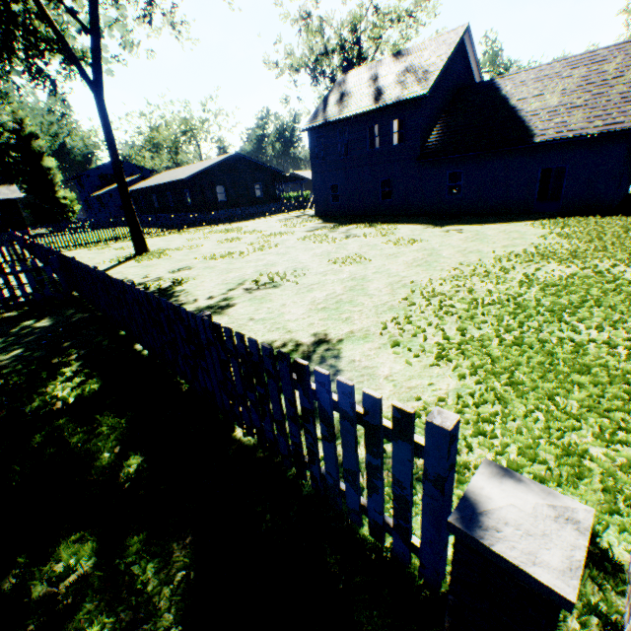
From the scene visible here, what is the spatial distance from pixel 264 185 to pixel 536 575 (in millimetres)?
40981

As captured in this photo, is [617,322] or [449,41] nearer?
[617,322]

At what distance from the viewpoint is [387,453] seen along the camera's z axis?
9.78 ft

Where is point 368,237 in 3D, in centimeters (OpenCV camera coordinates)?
(248, -369, 1486)

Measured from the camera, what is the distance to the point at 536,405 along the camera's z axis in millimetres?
3312

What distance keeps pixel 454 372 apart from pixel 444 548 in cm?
253

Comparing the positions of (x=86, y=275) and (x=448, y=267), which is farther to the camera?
(x=448, y=267)

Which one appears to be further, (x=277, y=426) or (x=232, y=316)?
(x=232, y=316)

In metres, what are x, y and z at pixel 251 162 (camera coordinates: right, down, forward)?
(-7.29, -17.58, 36.19)

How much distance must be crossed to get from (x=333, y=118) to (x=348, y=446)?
2717 cm

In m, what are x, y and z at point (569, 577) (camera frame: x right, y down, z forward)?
(0.92, 0.95, 1.15)

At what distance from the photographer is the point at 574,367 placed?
12.5 feet

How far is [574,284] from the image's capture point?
6.45 meters

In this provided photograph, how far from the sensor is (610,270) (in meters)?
7.07

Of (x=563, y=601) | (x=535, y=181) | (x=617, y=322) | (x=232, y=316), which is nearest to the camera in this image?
(x=563, y=601)

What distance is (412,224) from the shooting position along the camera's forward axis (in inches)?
688

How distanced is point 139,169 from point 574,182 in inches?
2533

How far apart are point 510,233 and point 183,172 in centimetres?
3594

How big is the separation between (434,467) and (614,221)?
1596 cm

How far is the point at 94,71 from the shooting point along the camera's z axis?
528 inches

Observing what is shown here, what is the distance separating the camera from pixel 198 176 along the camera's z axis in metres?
32.4

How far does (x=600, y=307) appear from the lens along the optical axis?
5.33m

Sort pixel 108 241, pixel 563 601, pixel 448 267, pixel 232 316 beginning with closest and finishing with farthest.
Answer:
pixel 563 601, pixel 232 316, pixel 448 267, pixel 108 241
